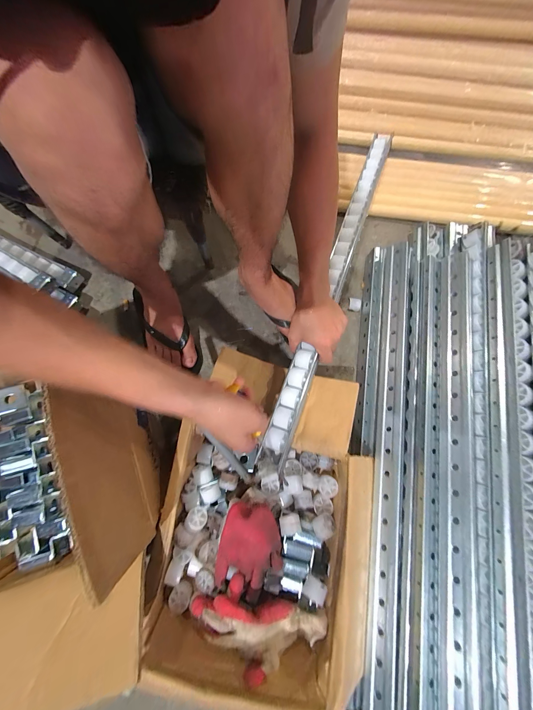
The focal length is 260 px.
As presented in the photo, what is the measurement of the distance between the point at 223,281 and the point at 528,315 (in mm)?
563

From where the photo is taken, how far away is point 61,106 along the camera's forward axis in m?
0.16

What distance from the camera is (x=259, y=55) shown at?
17.9 centimetres

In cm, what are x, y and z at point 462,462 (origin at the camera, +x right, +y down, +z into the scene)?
(28.8, 15.9, 38.3)

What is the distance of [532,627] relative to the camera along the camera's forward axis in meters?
0.32

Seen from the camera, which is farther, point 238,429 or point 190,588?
point 190,588

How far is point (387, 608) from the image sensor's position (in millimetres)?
387

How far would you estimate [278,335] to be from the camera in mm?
579

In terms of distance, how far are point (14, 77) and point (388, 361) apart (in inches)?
20.77

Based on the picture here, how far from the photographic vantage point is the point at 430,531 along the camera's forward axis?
1.278ft

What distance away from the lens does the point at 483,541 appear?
378 mm

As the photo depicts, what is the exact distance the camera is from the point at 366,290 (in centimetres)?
59.2

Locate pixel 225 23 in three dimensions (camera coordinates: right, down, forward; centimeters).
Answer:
(-2.5, -20.5, 16.1)

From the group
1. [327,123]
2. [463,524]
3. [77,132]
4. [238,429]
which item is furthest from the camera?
[463,524]

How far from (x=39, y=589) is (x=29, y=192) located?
51.8 centimetres

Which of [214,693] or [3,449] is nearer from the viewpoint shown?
[214,693]

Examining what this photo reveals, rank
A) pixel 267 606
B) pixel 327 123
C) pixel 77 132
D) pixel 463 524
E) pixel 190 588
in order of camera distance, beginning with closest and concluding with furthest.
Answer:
pixel 77 132
pixel 327 123
pixel 463 524
pixel 267 606
pixel 190 588

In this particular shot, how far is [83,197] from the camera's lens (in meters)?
0.20

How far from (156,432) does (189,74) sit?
0.48m

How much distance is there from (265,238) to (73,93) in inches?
9.90

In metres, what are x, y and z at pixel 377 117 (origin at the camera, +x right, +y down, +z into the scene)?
(0.292, -0.626, 0.687)

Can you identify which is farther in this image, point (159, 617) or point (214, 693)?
point (159, 617)

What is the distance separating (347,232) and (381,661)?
0.71 metres
